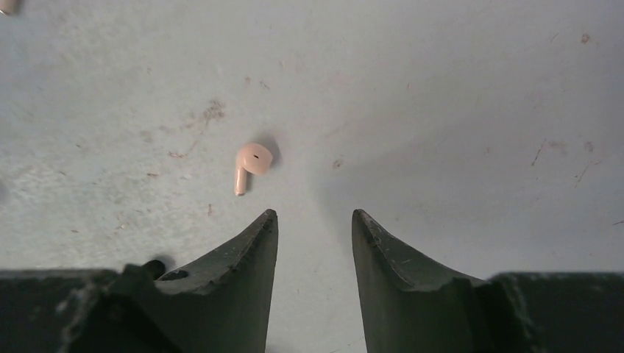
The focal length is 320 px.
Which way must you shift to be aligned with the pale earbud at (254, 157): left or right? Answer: left
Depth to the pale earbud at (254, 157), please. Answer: I'd say 168 millimetres.
